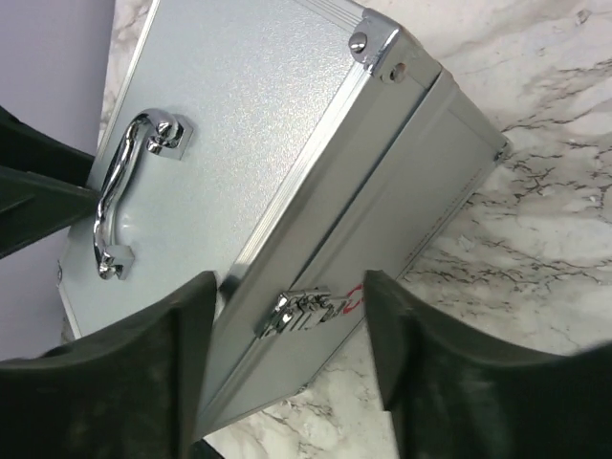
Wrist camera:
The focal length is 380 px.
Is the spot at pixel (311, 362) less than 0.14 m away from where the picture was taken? no
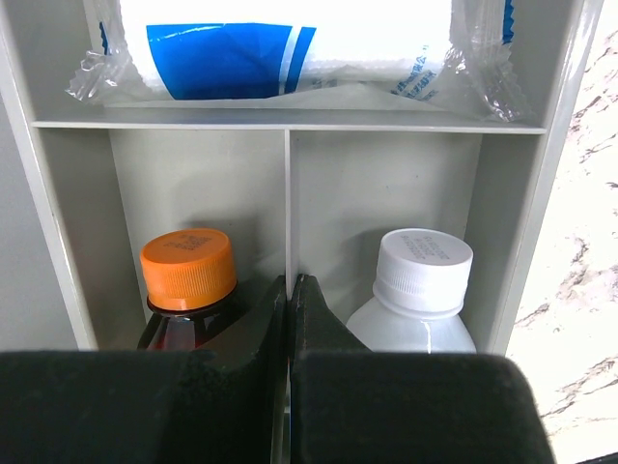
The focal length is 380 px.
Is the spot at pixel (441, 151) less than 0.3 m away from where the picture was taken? yes
